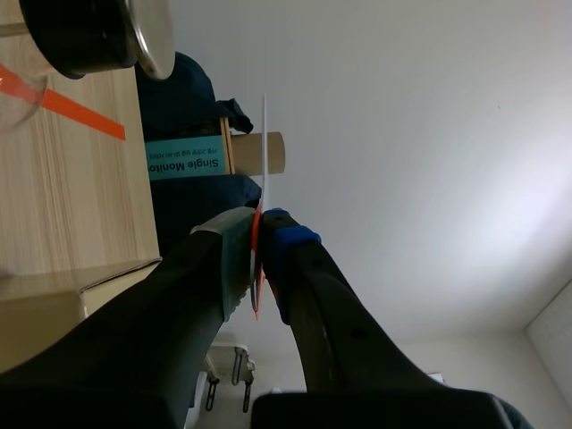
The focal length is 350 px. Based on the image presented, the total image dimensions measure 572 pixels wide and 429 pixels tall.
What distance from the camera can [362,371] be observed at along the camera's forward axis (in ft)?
0.189

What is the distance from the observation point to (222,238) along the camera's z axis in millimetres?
98

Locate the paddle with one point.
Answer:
(264,147)

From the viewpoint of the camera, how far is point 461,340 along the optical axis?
2.502 m

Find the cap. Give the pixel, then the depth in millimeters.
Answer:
(147, 36), 134 millimeters

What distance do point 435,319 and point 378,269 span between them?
31.41 inches

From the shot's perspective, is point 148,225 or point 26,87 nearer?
point 26,87

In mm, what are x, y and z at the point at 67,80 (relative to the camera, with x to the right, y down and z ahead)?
(-223, -131, 344)

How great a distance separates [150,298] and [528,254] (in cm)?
209.9

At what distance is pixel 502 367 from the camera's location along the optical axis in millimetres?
2375

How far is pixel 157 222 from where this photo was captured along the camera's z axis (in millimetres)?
566

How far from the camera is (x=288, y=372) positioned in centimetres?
256.5

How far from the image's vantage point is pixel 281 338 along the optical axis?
2.302 meters

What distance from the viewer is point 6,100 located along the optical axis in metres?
0.146

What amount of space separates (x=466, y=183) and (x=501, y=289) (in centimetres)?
101.1

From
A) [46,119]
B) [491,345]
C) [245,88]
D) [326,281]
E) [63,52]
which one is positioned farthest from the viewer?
[491,345]

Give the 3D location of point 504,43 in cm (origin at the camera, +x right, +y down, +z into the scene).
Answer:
(60.4, -47.9, 97.8)

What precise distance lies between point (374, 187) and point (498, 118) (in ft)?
1.539

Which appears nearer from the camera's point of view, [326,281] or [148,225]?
[326,281]
